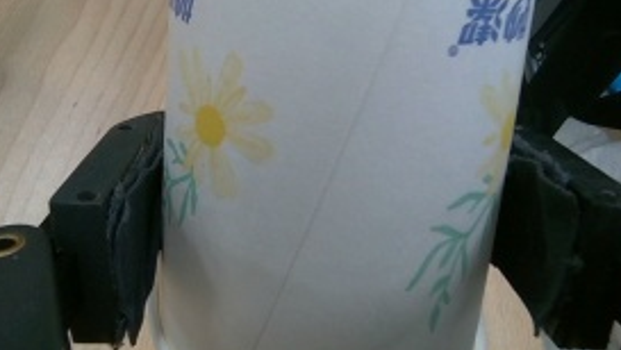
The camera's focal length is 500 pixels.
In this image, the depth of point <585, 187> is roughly 7.6cm.
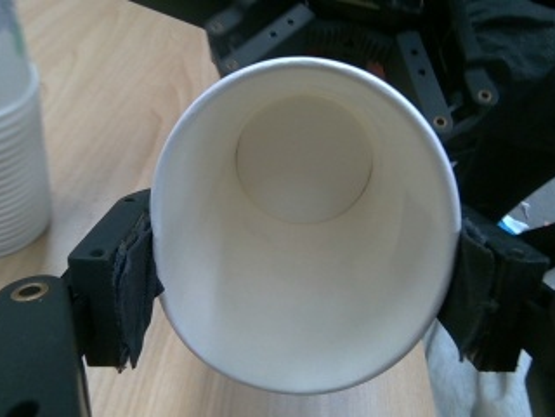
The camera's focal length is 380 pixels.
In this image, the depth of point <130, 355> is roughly 7.4cm.
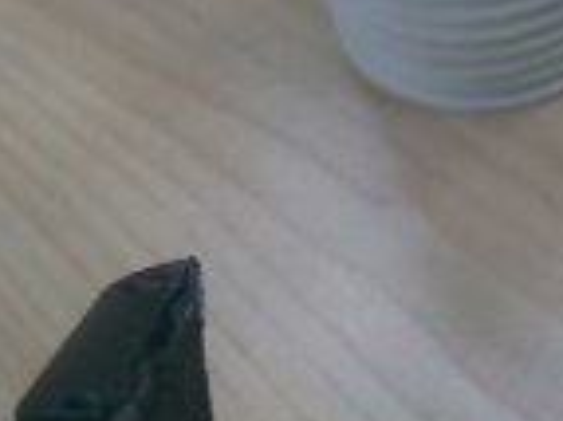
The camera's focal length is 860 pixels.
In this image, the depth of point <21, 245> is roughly 19.9cm.
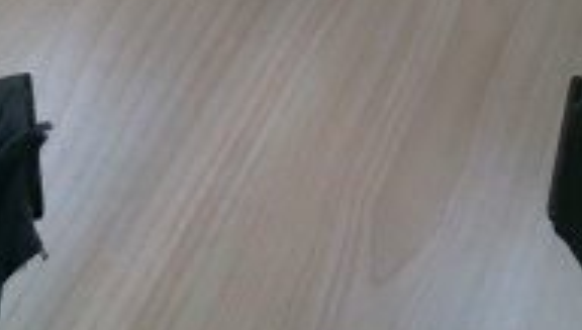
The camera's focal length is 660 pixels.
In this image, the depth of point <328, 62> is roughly 23.1cm.
